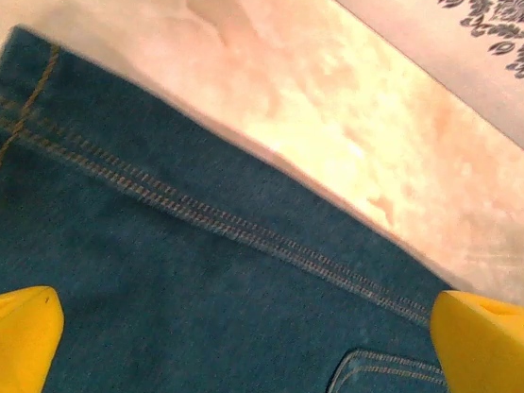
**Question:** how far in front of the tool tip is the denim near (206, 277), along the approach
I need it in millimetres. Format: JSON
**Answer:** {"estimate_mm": 67}

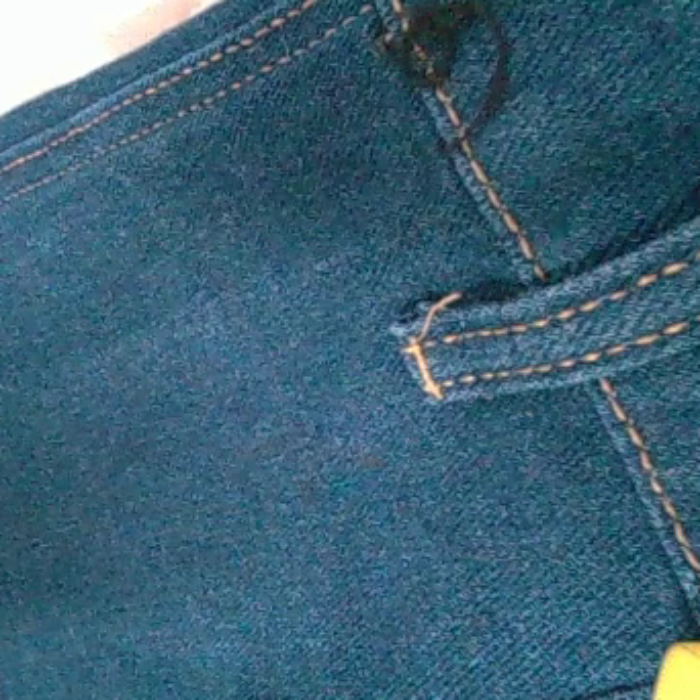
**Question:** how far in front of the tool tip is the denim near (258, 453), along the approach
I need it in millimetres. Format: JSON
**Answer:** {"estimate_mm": 56}

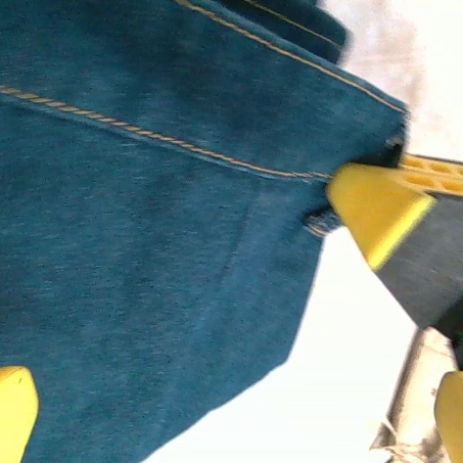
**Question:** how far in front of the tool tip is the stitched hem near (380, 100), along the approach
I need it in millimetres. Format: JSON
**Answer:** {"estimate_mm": 81}

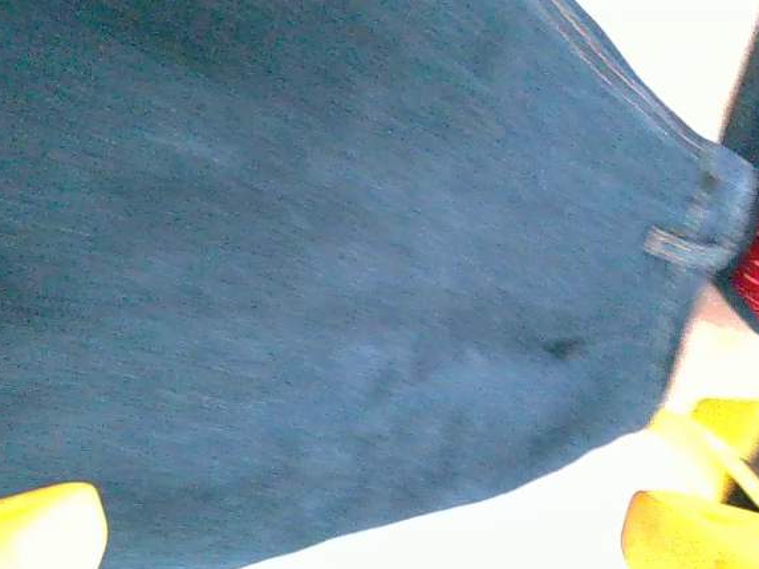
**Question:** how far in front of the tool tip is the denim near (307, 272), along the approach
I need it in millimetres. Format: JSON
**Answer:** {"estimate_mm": 99}

